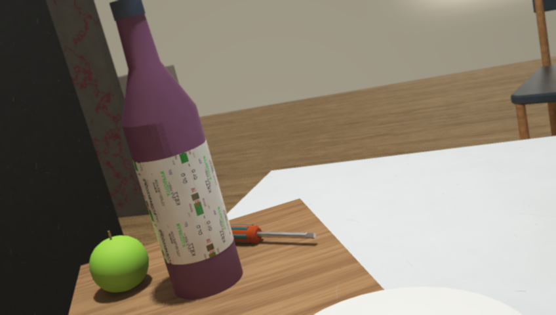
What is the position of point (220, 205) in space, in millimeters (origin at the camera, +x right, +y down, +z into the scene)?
(-58, 49, 621)

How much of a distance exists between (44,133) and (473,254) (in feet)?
2.442

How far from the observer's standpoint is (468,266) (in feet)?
1.815

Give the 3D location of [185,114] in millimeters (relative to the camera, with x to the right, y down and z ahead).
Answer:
(-88, -41, 584)

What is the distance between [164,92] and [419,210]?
321 millimetres

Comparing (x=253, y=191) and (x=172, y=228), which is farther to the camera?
(x=253, y=191)

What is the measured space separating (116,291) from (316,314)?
26.5 centimetres

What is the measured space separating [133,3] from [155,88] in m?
0.080

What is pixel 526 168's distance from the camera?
0.745m

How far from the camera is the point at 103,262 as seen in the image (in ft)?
2.142

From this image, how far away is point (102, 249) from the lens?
66.2 cm

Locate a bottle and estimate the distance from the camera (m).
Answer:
(174,167), 0.583 m

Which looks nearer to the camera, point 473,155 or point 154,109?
point 154,109

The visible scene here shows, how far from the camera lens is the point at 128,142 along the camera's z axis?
596 millimetres

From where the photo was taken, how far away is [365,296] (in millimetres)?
515

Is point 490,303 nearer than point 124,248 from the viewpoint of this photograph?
Yes

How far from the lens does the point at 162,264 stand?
731 millimetres

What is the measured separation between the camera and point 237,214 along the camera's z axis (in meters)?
0.840
